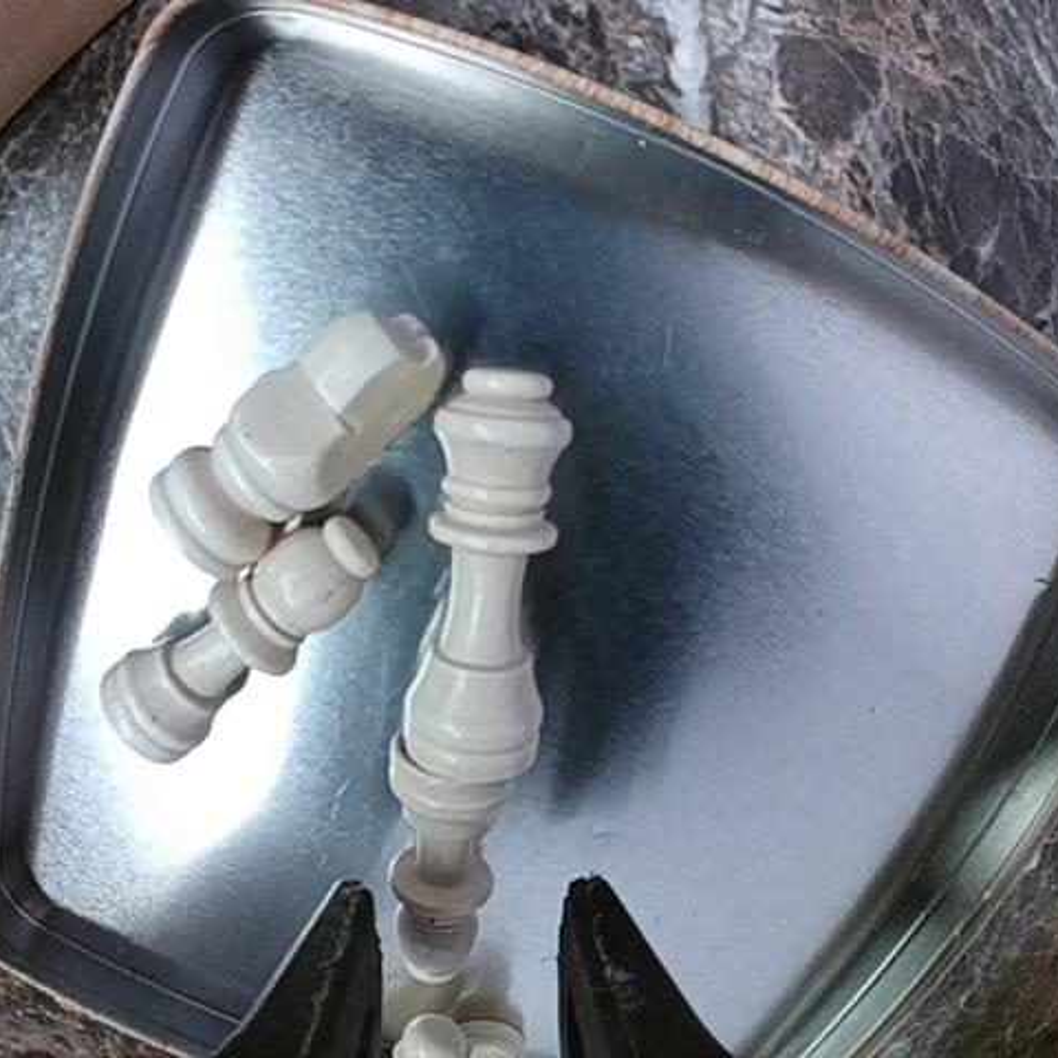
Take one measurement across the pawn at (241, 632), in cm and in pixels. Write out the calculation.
Physical span ≈ 1.2 cm
Opposite edges: (212, 596), (274, 674)
Apparent span = √((274 − 212)² + (674 − 596)²) = 100 px
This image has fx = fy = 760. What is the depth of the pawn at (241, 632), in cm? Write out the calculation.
Distance from the camera = focal length × physical span ÷ apparent span = 760 × 1.2 ÷ 100 = 9.1 cm
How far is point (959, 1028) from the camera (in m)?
0.123
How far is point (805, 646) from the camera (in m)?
0.103
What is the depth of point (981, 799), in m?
0.106
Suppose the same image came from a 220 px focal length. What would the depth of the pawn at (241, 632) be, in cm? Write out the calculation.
Distance from the camera = focal length × physical span ÷ apparent span = 220 × 1.2 ÷ 100 = 2.6 cm
